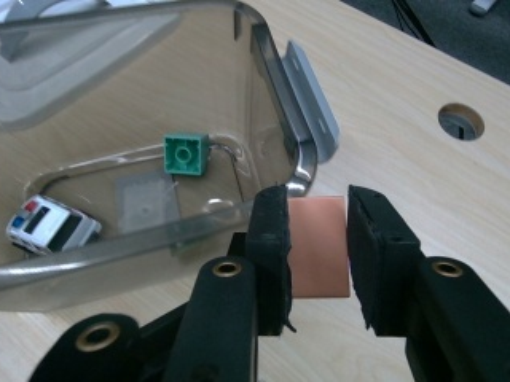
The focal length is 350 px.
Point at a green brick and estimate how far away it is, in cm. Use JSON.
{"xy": [185, 153], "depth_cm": 30.3}
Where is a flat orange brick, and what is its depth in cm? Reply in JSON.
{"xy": [319, 247], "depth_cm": 10.4}
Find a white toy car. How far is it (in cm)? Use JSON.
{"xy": [50, 225], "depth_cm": 24.2}
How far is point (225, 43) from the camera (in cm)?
25.0
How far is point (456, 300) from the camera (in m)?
0.061
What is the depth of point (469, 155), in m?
0.347
